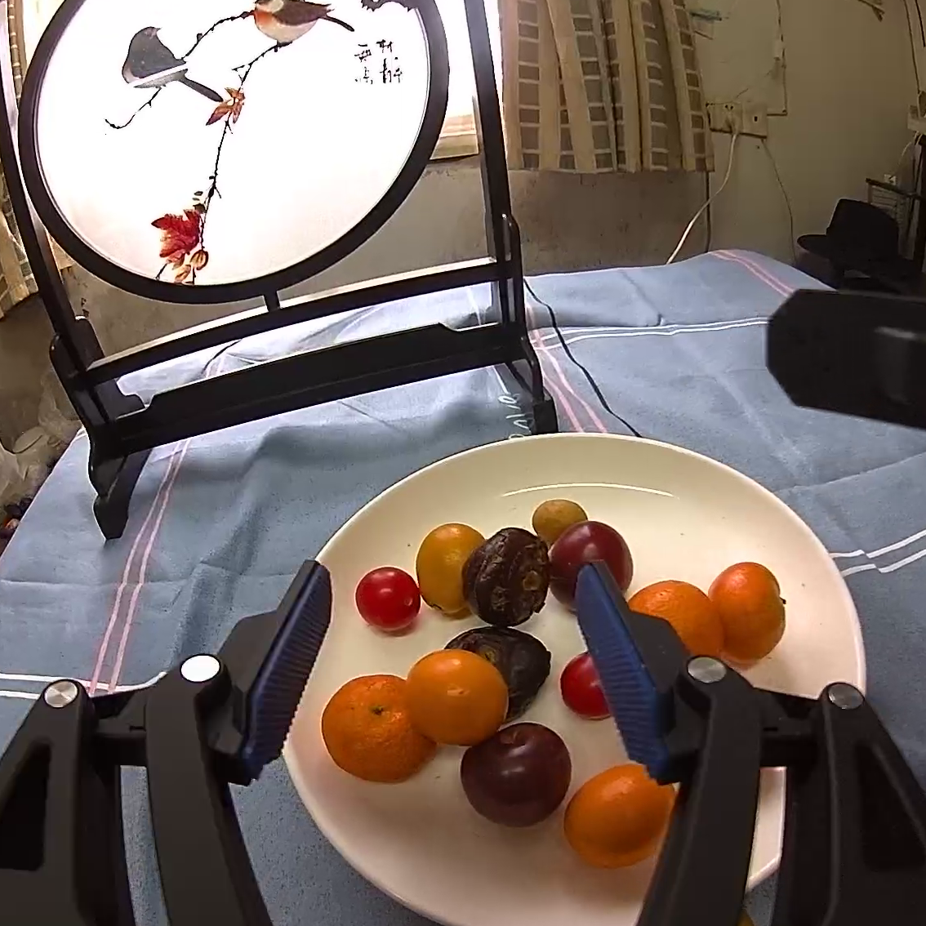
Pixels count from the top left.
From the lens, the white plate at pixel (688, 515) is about 25.0cm away.
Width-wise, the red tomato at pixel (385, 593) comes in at 2.9cm.
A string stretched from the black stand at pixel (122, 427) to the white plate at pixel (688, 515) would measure 41.3cm.
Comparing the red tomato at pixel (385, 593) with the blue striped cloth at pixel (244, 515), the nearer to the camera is the red tomato.
